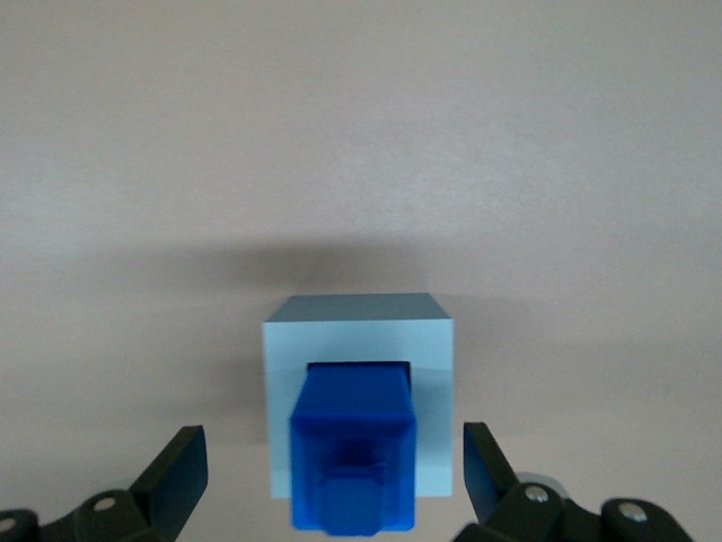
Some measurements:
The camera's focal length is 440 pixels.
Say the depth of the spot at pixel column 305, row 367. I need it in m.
0.209 metres.
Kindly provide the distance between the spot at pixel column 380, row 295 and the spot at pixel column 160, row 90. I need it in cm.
18.8 centimetres.
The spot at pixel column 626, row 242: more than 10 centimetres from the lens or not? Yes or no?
Yes.
